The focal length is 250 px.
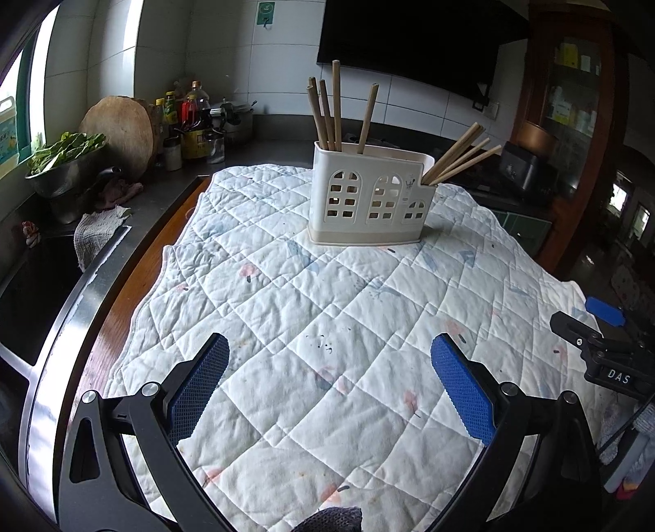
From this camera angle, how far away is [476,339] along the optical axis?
0.263 m

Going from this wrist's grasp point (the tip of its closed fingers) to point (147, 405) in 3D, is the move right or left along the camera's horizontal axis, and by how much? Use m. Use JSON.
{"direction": "left", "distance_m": 0.056}

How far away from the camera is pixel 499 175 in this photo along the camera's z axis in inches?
39.42

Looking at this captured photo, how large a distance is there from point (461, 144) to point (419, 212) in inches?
5.32

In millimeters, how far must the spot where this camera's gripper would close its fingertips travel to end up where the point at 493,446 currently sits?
100

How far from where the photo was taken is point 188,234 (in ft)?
1.211

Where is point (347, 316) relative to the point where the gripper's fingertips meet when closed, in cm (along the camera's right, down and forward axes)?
(1.9, 2.3, 14.5)

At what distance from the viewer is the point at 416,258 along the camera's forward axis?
38.0 centimetres

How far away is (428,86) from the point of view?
0.948 meters

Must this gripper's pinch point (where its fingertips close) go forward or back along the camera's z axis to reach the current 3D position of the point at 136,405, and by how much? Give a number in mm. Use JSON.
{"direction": "back", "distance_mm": 79}

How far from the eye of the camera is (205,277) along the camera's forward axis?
29.6 centimetres

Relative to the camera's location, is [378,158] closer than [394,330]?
No

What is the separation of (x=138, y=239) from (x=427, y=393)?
51.2 cm

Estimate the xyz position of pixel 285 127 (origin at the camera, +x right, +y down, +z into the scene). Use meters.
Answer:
(-0.202, -0.627, 1.018)

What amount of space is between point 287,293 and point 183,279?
5.60 inches

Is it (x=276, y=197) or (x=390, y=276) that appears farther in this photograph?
(x=276, y=197)

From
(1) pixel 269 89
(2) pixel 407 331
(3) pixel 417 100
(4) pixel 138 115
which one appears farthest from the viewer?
(3) pixel 417 100

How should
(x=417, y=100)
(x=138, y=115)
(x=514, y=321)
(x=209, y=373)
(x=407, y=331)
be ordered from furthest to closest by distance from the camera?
(x=417, y=100)
(x=138, y=115)
(x=514, y=321)
(x=407, y=331)
(x=209, y=373)

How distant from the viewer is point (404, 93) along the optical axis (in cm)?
97.5

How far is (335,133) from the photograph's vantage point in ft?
0.878

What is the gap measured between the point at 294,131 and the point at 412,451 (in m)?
1.187

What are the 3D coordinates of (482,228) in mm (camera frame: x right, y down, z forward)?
(354, -85, 506)

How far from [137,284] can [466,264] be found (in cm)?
51.4

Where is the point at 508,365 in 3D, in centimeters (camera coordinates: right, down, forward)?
(21.5, 12.1, 23.1)

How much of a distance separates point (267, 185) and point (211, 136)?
347mm

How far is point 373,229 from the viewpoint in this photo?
0.377 meters

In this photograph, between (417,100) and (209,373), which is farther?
(417,100)
